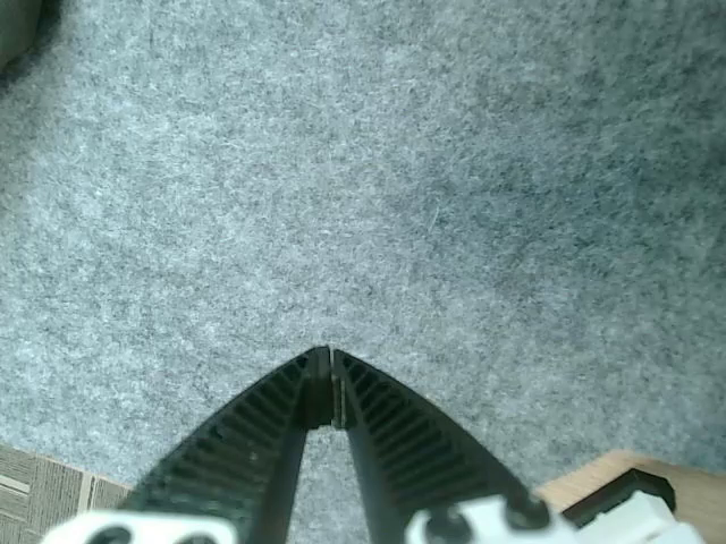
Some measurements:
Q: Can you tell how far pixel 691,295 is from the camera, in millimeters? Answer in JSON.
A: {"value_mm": 164}
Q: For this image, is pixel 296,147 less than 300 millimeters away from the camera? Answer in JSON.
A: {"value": true}
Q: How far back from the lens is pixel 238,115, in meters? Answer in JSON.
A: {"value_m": 0.168}
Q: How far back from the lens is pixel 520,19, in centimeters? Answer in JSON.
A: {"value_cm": 15.0}
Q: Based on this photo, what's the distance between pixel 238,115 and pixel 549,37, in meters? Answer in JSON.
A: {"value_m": 0.098}
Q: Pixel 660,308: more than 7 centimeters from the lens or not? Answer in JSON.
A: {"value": true}
